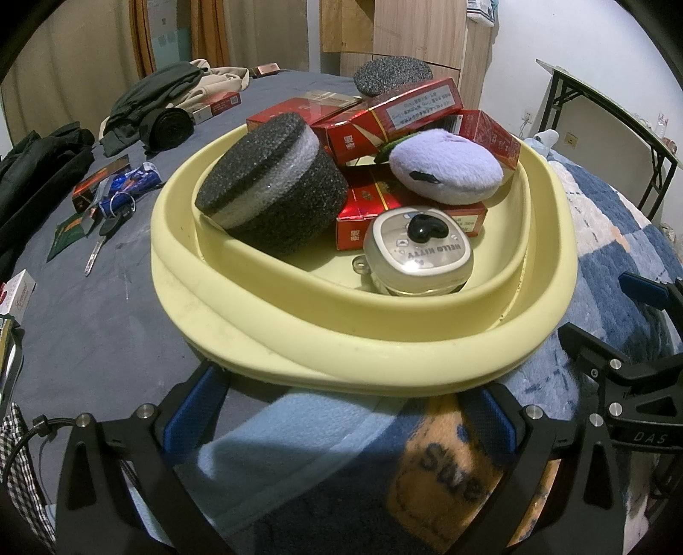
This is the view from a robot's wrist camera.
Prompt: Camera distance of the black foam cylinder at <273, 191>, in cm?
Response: 8.9 centimetres.

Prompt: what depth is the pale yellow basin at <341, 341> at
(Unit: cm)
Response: 6.9 centimetres.

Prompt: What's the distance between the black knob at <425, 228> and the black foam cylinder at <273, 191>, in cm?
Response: 5.9 centimetres.

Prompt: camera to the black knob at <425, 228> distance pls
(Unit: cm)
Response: 9.5 centimetres.

